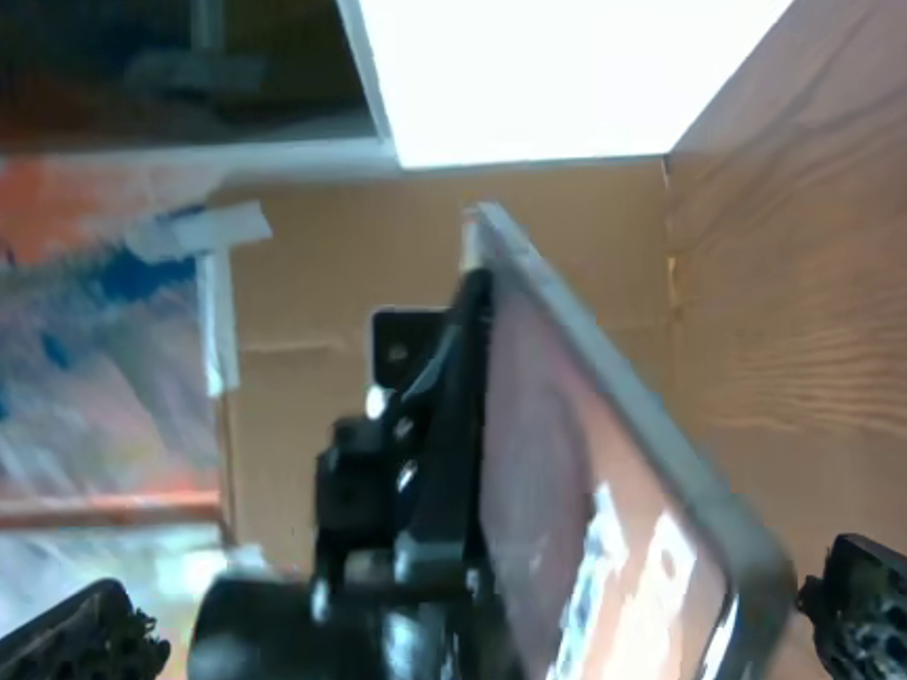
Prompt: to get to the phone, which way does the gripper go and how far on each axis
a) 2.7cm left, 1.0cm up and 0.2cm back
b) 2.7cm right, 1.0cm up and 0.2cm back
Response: b

